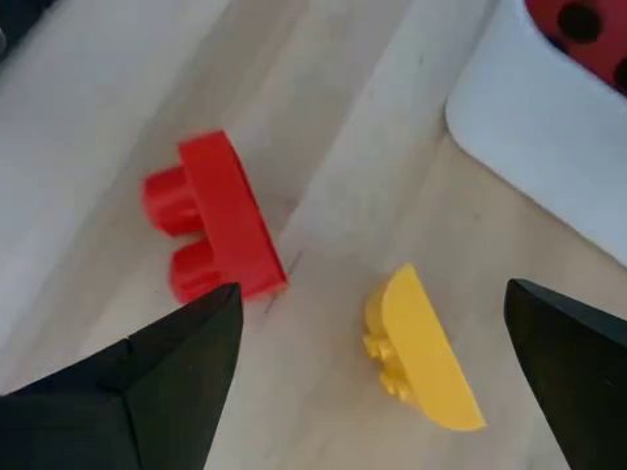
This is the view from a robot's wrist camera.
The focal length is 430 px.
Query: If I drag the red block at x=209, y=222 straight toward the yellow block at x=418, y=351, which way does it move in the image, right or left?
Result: Right
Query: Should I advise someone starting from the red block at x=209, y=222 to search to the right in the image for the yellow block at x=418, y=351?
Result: Yes
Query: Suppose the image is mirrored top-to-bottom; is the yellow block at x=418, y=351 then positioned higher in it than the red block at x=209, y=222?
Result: Yes
